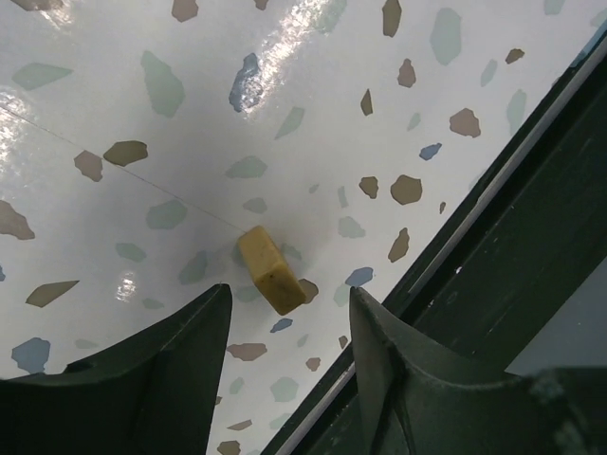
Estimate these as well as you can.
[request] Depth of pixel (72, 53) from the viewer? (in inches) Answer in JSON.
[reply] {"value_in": 4.3}
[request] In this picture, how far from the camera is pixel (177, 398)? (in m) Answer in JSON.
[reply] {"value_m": 0.084}
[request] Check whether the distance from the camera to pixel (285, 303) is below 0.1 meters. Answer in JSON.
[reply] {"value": false}
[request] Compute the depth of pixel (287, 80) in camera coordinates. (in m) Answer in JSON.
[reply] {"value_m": 0.135}
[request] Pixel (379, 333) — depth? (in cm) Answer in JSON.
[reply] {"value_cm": 9.2}
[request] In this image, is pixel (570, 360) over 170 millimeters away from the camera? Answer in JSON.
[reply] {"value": true}
